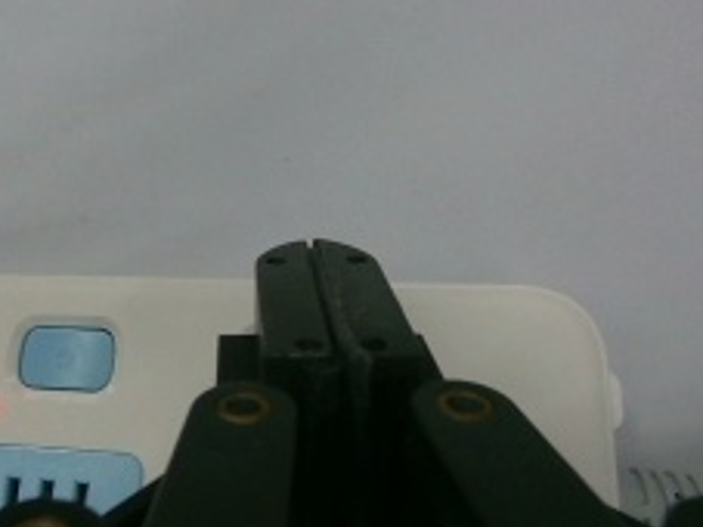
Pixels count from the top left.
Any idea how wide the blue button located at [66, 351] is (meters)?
approximately 0.01 m
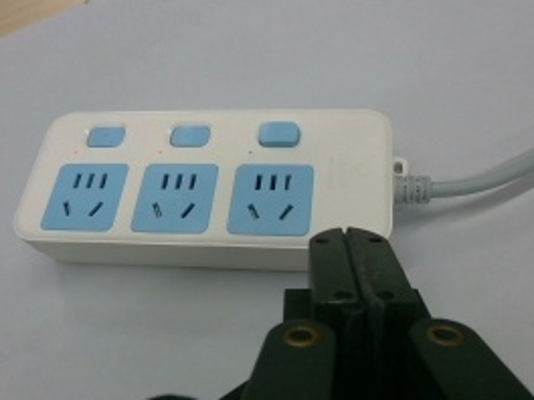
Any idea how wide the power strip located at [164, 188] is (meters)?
approximately 0.07 m
